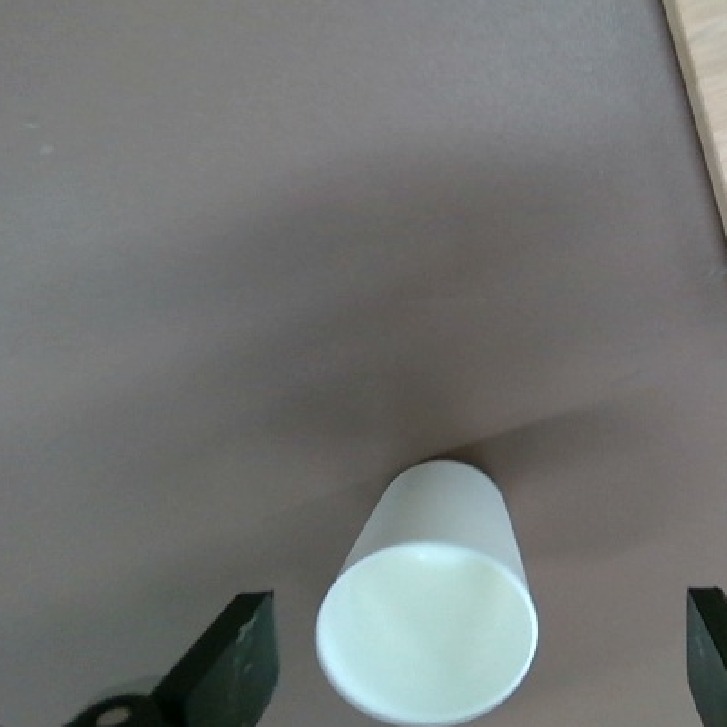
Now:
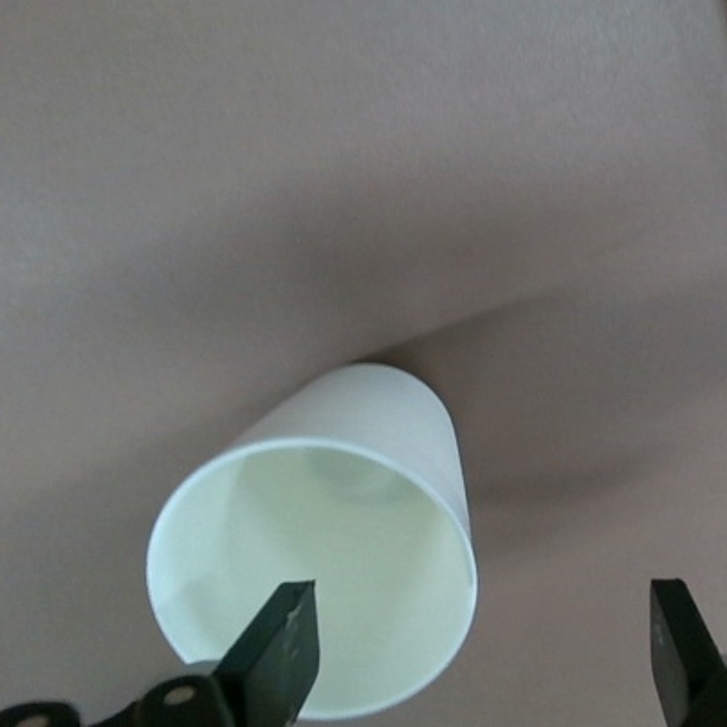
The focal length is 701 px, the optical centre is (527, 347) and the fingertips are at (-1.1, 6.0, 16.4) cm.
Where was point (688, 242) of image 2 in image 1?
[683, 377]
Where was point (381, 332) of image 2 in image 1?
[449, 438]
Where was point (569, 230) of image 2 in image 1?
[595, 366]
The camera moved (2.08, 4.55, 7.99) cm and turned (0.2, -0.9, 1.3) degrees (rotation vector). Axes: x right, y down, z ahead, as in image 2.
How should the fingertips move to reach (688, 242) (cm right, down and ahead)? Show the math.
Same point in image 1: (683, 377)
Lens distortion: small
With the camera's turn undone = (683, 377) rotated by (-0.2, 0.9, -1.3) degrees = (695, 376)
Parallax in y = 376 - 242 = 134 px
Pixels from centre = 376 - 347 = 29 px
Depth = (focal length × move down - pixels from centre × move ahead) / parallax = (701 × 4.55 - 29 × 7.99) / 134 = (3189.55 - 231.71) / 134 = 2957.84 / 134 = 22.1 cm
Right of the camera = (x - centre x) × depth / focal length = (688 - 527) × 22.1 / 701 = 5.1 cm
Down from the camera = (y - centre y) × depth / focal length = (242 - 347) × 22.1 / 701 = -3.3 cm
From the fingertips = (right, down, depth) - fingertips = (5.1, -3.3, 22.1) - (-1.1, 6.0, 16.4) = (6.2, -9.3, 5.7) cm
Is that point where the fingertips would close? no
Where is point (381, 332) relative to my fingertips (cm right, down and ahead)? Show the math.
Same point in image 1: (449, 438)
Lens distortion: small
With the camera's turn undone = (449, 438) rotated by (-0.2, 0.9, -1.3) degrees = (462, 442)
Parallax in y = 442 - 332 = 110 px
Pixels from centre = 442 - 347 = 95 px
Depth = (focal length × move down - pixels from centre × move ahead) / parallax = (701 × 4.55 - 95 × 7.99) / 110 = (3189.55 - 759.05) / 110 = 2430.5 / 110 = 22.1 cm
Right of the camera = (x - centre x) × depth / focal length = (381 - 527) × 22.1 / 701 = -4.6 cm
Down from the camera = (y - centre y) × depth / focal length = (332 - 347) × 22.1 / 701 = -0.5 cm
From the fingertips = (right, down, depth) - fingertips = (-4.6, -0.5, 22.1) - (-1.1, 6.0, 16.4) = (-3.5, -6.5, 5.7) cm
Is that point where the fingertips would close? no
